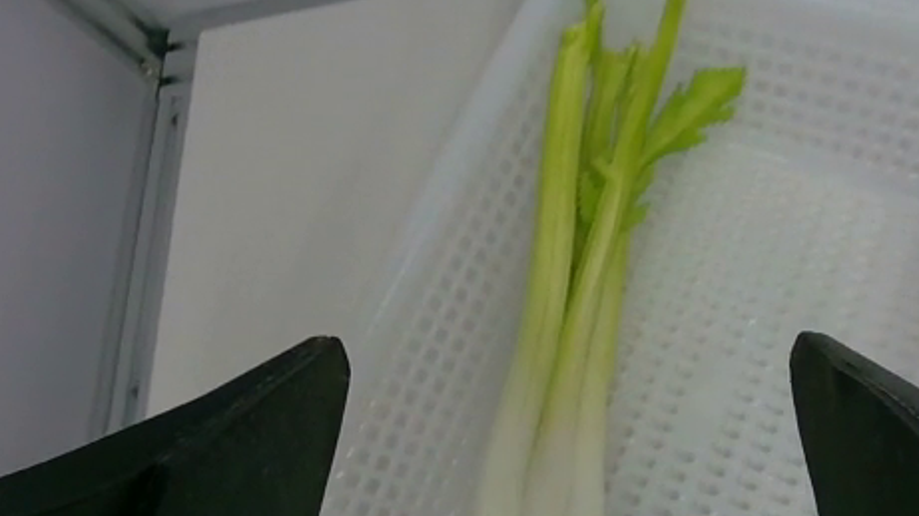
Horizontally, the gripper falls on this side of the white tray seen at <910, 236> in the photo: left
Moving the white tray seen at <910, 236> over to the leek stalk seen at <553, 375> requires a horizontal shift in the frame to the left.
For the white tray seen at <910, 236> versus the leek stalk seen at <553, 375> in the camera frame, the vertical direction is up.
